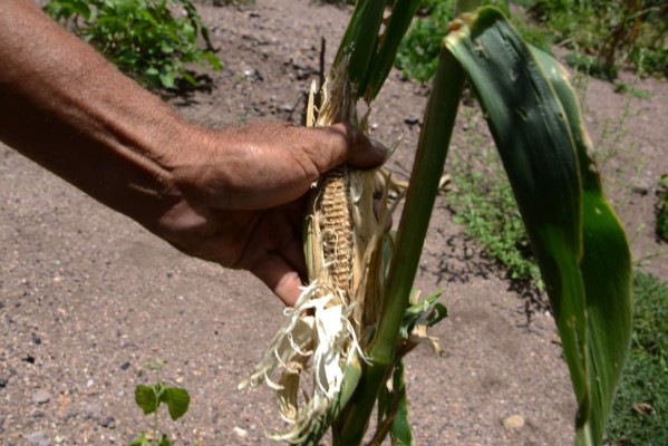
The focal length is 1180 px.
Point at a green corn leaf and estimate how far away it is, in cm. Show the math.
Position in the image: (555, 205)
Edges: (492, 8), (599, 443)
Apparent size = √((599 − 492)² + (443 − 8)²) = 448 px
True size ≈ 30.0 cm
Distance = focal length × true size ÷ apparent size = 1180 × 30.0 ÷ 448 = 79.0 cm
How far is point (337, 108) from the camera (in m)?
1.086
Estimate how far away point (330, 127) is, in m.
1.073
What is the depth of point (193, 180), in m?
1.067
